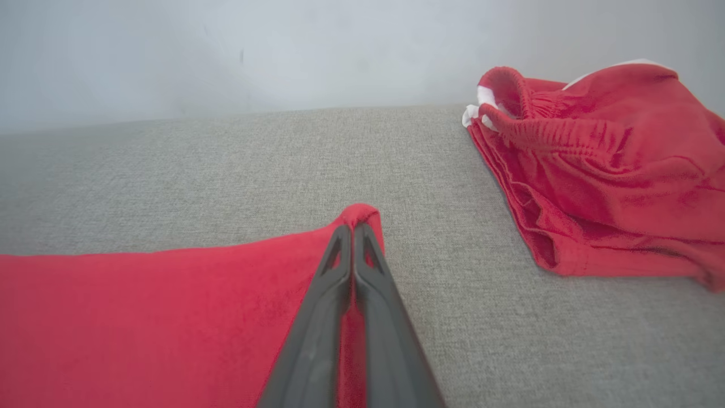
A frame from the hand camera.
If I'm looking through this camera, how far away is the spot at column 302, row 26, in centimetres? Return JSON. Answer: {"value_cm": 33.9}
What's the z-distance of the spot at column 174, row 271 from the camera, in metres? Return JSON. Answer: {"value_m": 0.142}
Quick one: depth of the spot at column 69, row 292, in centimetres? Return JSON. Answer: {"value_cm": 13.6}
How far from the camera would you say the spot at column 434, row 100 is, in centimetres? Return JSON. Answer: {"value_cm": 41.7}
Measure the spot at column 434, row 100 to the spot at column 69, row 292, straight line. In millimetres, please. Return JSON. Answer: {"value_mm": 432}
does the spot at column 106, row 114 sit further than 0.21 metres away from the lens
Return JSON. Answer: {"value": true}
